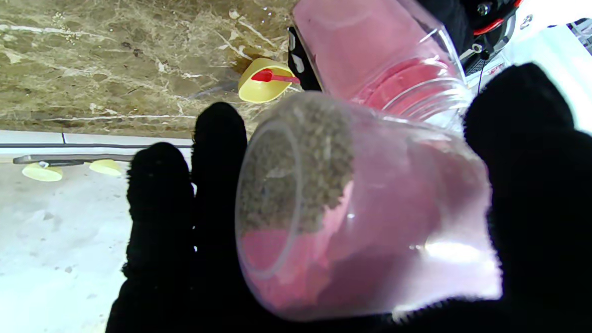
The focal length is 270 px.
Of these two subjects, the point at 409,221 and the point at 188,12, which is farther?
the point at 188,12

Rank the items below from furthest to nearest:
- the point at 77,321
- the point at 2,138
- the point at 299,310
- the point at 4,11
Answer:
the point at 2,138
the point at 77,321
the point at 4,11
the point at 299,310

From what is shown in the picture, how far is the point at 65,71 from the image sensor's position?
34.0 cm

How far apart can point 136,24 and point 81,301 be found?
33.9 centimetres

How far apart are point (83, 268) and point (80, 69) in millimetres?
256

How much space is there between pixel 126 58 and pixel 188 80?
9.8 cm

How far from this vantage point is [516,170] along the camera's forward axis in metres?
0.06

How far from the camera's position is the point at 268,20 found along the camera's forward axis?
385mm

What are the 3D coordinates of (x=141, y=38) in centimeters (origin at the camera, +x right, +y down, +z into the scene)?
(-19.3, -15.9, 33.8)

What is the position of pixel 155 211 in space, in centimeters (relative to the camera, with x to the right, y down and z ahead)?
(-4.7, 1.5, 9.1)

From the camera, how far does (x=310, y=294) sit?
0.07 metres

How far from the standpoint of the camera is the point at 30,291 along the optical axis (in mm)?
305

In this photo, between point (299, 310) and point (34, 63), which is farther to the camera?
point (34, 63)

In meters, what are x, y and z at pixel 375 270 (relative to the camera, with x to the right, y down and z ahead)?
(0.022, 0.029, 0.075)

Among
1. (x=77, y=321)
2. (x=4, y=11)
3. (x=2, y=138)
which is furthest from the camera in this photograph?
(x=2, y=138)

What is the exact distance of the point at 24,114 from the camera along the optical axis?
1.238 ft

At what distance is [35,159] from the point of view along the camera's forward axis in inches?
15.98

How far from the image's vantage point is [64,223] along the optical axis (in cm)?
37.0

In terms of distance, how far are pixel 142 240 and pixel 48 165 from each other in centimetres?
46.1

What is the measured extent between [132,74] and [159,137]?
20.4 centimetres

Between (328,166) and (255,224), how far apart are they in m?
0.03

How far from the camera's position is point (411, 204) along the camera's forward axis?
78 millimetres

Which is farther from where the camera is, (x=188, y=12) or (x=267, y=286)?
(x=188, y=12)
